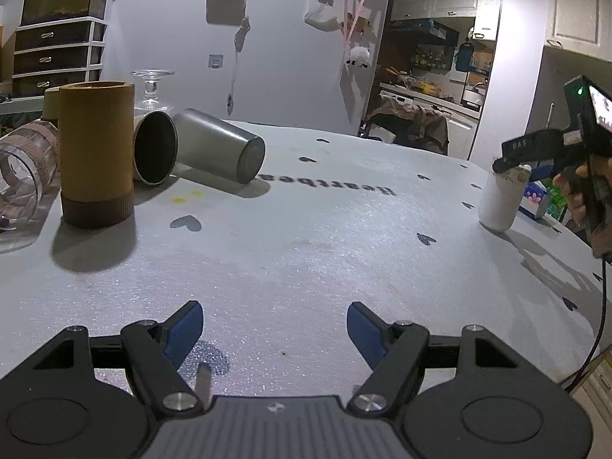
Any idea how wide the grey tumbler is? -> 6.6 cm
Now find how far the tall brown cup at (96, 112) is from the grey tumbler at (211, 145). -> 16.5 cm
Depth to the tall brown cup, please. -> 21.2 cm
